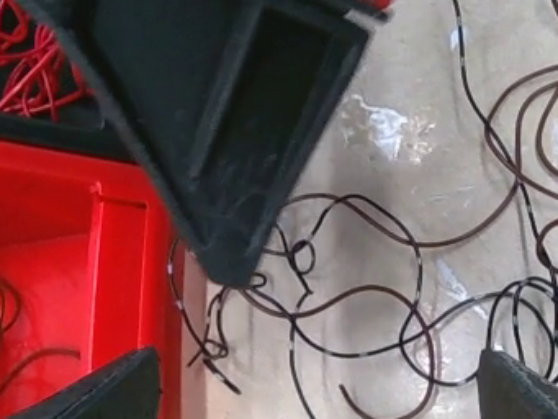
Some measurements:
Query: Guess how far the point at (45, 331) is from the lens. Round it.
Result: About 12 in.
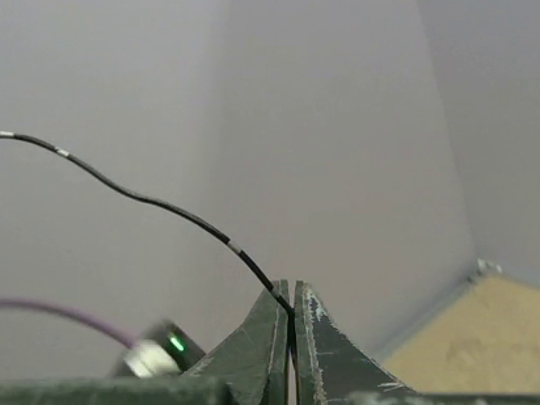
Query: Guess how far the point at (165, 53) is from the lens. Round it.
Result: About 29 in.
